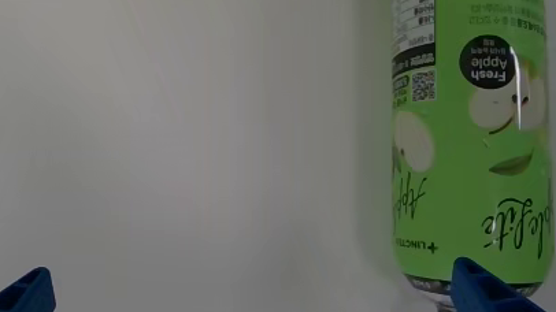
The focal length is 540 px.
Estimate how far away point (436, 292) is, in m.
0.209
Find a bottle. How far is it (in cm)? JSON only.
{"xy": [470, 121], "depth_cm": 20.4}
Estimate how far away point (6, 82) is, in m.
0.286
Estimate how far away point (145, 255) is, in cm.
26.4
